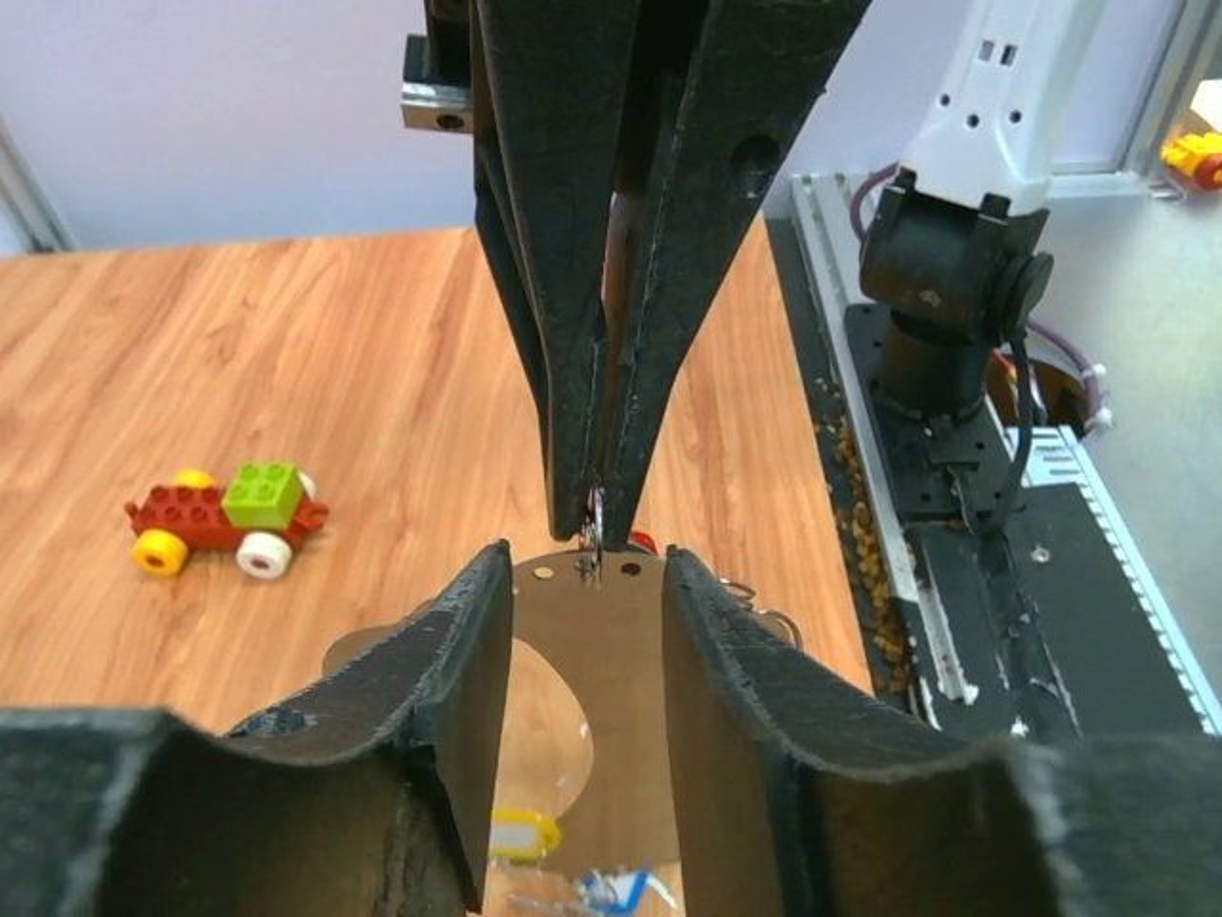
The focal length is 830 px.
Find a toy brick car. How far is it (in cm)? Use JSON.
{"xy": [256, 516], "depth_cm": 45.1}
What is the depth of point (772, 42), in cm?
10.9
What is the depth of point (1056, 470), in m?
0.48
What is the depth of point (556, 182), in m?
0.12
